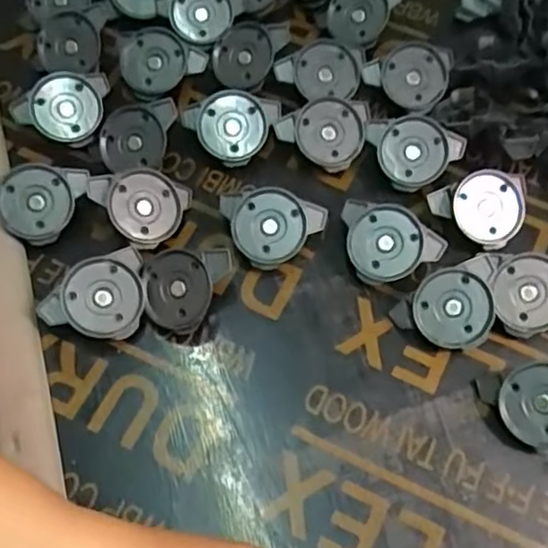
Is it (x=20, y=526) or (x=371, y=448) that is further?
(x=371, y=448)

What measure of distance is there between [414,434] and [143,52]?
0.290 meters

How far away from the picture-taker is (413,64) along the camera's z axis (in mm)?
427

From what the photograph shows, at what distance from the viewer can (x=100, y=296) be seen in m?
0.354

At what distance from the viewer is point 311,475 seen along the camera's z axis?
33.2 centimetres

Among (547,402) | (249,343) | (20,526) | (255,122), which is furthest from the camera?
(255,122)

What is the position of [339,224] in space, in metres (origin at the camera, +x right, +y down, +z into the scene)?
(0.039, -0.029, 0.389)

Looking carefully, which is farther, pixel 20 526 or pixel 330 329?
pixel 330 329

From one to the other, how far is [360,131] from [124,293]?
176 mm

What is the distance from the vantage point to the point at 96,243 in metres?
0.386

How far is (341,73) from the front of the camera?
0.430m

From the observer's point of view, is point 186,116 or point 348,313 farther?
point 186,116

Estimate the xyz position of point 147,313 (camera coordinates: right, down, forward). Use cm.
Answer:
(-6.9, 2.2, 35.8)

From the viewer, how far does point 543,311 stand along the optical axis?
14.07 inches

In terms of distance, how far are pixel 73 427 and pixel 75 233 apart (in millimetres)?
114

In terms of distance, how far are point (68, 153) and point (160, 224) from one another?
88 mm

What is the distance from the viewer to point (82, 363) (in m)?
0.356

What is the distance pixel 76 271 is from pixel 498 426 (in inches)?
9.38

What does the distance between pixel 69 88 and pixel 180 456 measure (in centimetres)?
23.7

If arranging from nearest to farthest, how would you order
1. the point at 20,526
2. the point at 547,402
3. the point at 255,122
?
the point at 20,526 < the point at 547,402 < the point at 255,122

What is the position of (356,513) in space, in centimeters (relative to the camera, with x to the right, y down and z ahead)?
(4.1, 11.9, 32.4)

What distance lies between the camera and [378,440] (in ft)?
1.117

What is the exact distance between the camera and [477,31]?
461 millimetres
